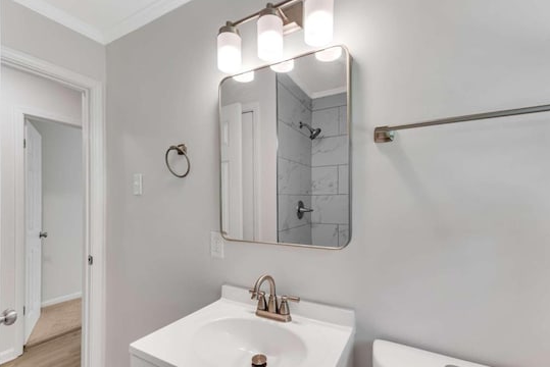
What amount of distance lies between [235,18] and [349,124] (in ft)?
2.52

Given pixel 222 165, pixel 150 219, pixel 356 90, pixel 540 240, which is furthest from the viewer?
pixel 150 219

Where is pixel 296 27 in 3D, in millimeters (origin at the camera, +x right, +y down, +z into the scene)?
(85, -617, 1129)

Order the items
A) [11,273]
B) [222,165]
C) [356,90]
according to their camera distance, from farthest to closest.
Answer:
1. [11,273]
2. [222,165]
3. [356,90]

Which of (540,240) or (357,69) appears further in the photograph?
(357,69)

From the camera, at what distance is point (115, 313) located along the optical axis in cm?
176

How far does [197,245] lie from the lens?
141cm

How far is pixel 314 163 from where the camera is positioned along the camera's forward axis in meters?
1.11

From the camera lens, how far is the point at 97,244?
5.87ft

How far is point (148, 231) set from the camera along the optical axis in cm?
160

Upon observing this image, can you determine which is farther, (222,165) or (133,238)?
(133,238)

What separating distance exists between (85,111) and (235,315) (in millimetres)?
1601

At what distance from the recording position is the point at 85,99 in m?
1.81

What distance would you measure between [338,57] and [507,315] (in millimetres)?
996

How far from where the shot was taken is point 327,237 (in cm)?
107

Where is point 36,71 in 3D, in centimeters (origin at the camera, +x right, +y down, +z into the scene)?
(-132, -62, 157)

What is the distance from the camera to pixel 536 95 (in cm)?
80

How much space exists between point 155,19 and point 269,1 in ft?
2.53

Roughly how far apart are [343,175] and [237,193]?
1.64 feet

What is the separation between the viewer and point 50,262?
10.8 ft

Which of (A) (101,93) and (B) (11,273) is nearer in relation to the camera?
(A) (101,93)

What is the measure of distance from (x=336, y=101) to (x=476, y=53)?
439mm

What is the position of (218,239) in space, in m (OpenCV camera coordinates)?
(-0.27, 0.27, 1.34)
